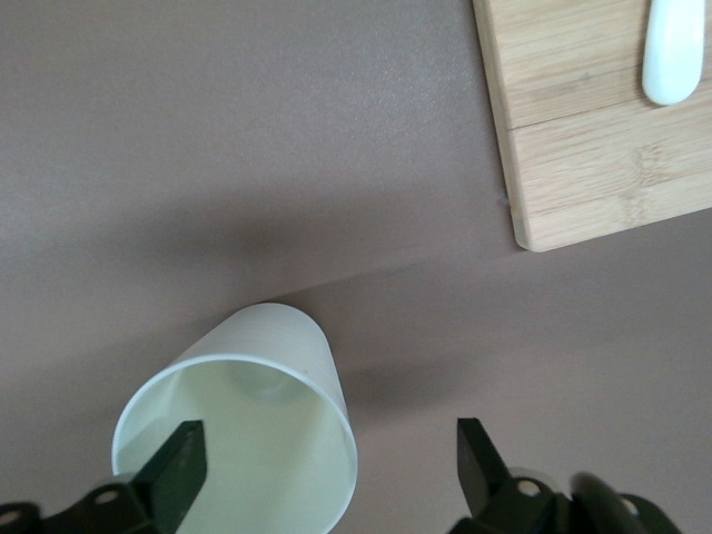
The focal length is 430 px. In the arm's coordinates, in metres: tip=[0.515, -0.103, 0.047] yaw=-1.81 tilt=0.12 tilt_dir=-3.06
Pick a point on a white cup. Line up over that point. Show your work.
White cup: at (258, 378)
Where the gripper would land: (330, 425)
Offset right in the image ≈ -0.036 m
Offset up in the image ≈ -0.006 m (as if seen from straight overhead; perspective puts the point's pixel above the landing spot)
Image right, in the arm's axes = (cos(yaw), sin(yaw)) = (cos(-1.81), sin(-1.81)) = (-0.237, -0.972)
Image up, in the arm's axes = (-sin(yaw), cos(yaw)) = (0.972, -0.237)
Move = offset right × image right + offset up × image up = -0.036 × (-0.237, -0.972) + (-0.006) × (0.972, -0.237) = (0.003, 0.036) m
Goal = tip + move = (0.515, -0.103) + (0.003, 0.036) = (0.518, -0.067) m
Length of the move = √(0.003² + 0.036²) = 0.036 m
Lined up to begin with (within 0.02 m)? 0.036 ≥ 0.02, so no
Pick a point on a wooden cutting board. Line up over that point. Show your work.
Wooden cutting board: at (599, 161)
Where the gripper would land: (330, 425)
Offset right in the image ≈ 0.117 m
Offset up in the image ≈ 0.097 m
Image right, in the arm's axes = (cos(yaw), sin(yaw)) = (cos(-1.81), sin(-1.81)) = (-0.237, -0.972)
Image up, in the arm's axes = (-sin(yaw), cos(yaw)) = (0.972, -0.237)
Move = offset right × image right + offset up × image up = 0.117 × (-0.237, -0.972) + 0.097 × (0.972, -0.237) = (0.067, -0.137) m
Goal = tip + move = (0.515, -0.103) + (0.067, -0.137) = (0.582, -0.240) m
Length of the move = √(0.067² + (-0.137)²) = 0.153 m
Lined up to begin with (within 0.02 m)? 0.153 ≥ 0.02, so no
